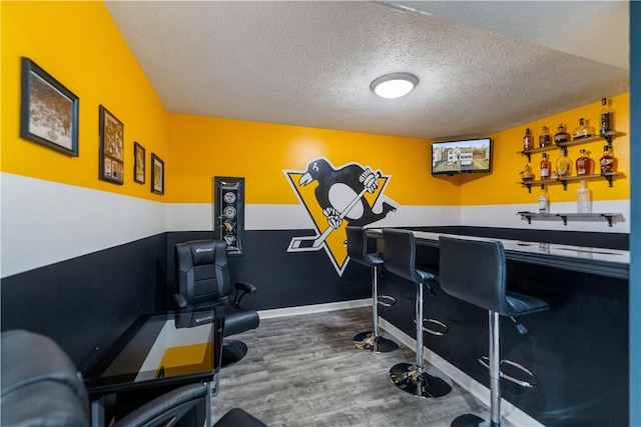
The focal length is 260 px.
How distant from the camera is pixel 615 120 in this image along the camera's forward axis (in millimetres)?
2818

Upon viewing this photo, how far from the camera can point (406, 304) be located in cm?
284

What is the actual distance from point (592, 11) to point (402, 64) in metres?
1.17

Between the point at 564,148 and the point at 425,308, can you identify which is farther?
the point at 564,148

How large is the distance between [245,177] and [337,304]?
89.3 inches

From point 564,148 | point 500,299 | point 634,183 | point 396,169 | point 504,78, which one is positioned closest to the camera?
point 634,183

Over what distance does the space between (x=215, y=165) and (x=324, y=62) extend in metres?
2.01

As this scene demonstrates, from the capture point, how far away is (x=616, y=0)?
116 centimetres

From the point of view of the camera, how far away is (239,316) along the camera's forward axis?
2344mm

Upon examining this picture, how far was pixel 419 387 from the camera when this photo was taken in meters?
2.12

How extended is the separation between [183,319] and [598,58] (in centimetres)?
333

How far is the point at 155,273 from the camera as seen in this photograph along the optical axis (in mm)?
2711

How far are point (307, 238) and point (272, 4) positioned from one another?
280cm

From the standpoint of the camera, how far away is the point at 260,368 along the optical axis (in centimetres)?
241

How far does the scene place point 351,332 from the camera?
3.15m

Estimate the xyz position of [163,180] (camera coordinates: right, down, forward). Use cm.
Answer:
(-184, -39, 310)

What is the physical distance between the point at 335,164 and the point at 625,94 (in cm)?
322

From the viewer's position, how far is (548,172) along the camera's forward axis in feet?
11.2

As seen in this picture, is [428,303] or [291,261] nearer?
[428,303]

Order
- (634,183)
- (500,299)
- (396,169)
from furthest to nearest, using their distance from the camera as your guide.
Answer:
(396,169) > (500,299) > (634,183)

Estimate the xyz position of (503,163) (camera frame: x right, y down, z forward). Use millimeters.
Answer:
(2825, -774, 4086)

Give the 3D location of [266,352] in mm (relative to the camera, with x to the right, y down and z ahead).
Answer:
(-548, 1425, 2705)

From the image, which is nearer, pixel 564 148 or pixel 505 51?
pixel 505 51
